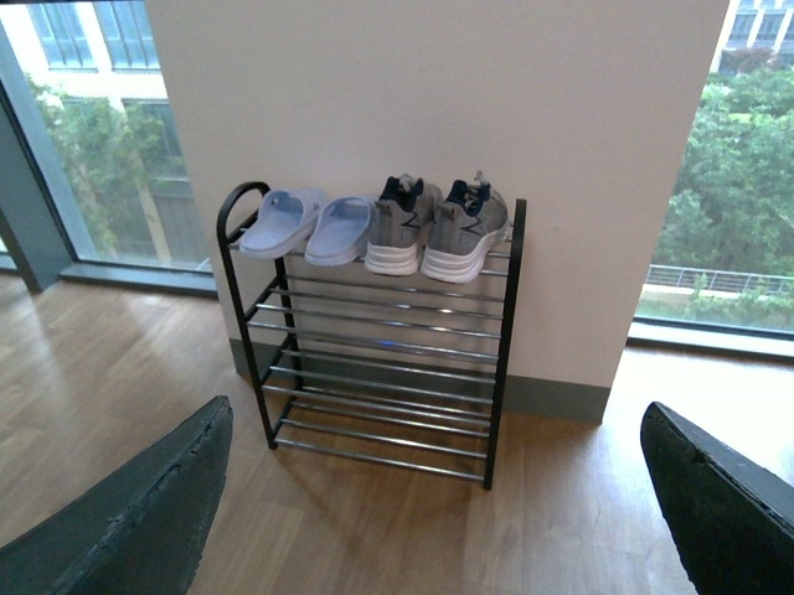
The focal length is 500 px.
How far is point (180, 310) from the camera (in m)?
1.662
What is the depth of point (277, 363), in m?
1.223
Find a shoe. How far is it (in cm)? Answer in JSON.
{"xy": [406, 203], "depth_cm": 72.2}
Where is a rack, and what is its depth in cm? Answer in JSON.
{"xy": [401, 389], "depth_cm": 114.6}
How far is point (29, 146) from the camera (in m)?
1.576
